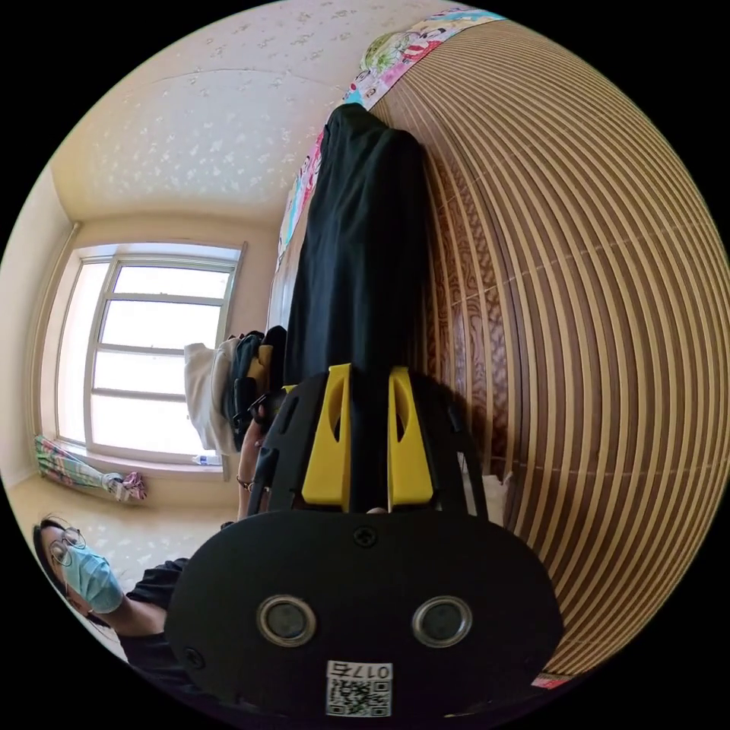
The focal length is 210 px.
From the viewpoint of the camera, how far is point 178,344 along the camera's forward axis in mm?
1235

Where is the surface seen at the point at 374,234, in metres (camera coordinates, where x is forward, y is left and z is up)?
(0.118, -0.005, 0.086)

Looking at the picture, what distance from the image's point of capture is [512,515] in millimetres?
74

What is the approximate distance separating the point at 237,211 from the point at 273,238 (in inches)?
14.77

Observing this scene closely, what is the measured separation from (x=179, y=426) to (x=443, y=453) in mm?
1811

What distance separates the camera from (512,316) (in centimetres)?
8.6

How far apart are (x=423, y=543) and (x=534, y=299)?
10.4 cm

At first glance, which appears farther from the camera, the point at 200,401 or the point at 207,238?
the point at 207,238

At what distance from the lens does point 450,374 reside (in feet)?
0.391

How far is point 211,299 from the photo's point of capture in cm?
138.8

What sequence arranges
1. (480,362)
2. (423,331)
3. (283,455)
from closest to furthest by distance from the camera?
(283,455)
(480,362)
(423,331)

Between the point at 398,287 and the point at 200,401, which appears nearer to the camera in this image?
the point at 398,287

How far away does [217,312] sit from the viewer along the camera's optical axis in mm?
1424

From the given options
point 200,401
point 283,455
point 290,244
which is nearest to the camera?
point 283,455

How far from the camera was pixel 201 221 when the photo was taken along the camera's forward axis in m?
1.141

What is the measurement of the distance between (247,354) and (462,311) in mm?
485

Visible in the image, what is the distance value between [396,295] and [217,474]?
1.689 meters

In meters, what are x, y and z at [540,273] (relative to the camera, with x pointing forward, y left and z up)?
(0.073, -0.081, 0.045)

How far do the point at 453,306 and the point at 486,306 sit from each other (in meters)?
0.023

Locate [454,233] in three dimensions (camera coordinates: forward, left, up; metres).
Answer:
(0.117, -0.058, 0.091)

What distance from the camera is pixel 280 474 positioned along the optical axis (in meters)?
0.065

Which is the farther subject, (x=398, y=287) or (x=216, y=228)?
(x=216, y=228)

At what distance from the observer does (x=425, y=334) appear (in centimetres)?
13.9
